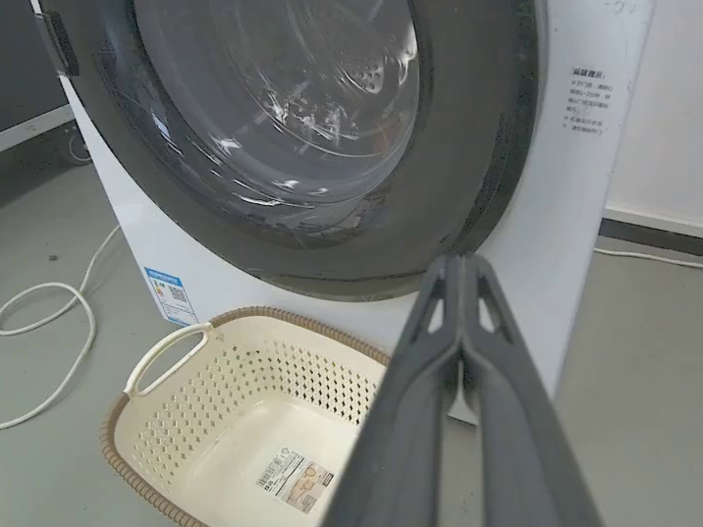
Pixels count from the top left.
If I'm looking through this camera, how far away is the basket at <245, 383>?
The camera is 27.9 inches from the basket at <245, 383>.
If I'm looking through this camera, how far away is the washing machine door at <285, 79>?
The camera is 19.5 inches from the washing machine door at <285, 79>.
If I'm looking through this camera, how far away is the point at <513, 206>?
The camera is 15.7 inches from the point at <513, 206>.
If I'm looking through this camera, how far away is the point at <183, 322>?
The camera is 32.2 inches from the point at <183, 322>.
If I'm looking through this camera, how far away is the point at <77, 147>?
The camera is 54.2 inches from the point at <77, 147>.
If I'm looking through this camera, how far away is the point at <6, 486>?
The camera is 27.0 inches from the point at <6, 486>.
